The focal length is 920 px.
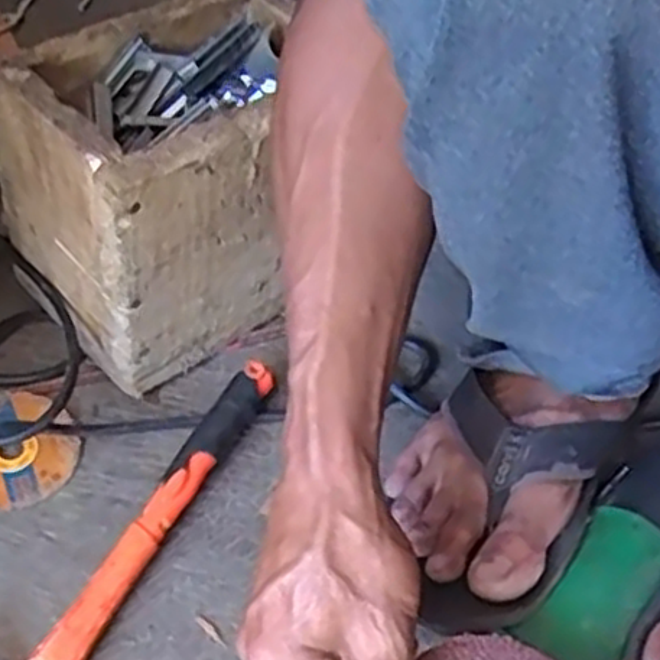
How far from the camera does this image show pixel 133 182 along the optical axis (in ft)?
1.48

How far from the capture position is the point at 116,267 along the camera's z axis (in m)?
0.49

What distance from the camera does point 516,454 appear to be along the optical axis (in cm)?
49.3

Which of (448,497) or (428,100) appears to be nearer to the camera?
(428,100)

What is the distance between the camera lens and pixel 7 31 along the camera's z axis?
32.36 inches

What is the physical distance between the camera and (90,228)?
49.1cm

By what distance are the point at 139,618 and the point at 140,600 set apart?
0.034ft

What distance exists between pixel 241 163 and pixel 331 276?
14.9cm

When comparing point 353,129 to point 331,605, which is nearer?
point 331,605

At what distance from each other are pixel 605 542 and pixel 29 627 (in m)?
0.30

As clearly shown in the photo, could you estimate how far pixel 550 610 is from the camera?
0.45 metres

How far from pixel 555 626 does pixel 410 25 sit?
0.30 meters

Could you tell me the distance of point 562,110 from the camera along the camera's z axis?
9.90 inches

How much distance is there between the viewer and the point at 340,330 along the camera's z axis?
378 mm

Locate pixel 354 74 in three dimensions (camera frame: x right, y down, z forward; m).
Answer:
(0.009, -0.104, 0.383)

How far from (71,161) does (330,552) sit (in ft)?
0.82

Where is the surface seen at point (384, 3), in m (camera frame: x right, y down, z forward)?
(0.016, -0.097, 0.282)

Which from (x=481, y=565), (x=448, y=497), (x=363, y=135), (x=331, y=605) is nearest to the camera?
(x=331, y=605)

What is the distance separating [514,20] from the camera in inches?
9.08

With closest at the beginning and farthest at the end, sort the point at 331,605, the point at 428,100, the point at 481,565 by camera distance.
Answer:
1. the point at 428,100
2. the point at 331,605
3. the point at 481,565

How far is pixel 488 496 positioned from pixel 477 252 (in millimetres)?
197

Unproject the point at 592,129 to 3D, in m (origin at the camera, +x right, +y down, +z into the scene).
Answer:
(0.069, -0.053, 0.254)

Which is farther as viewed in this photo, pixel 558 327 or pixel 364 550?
pixel 558 327
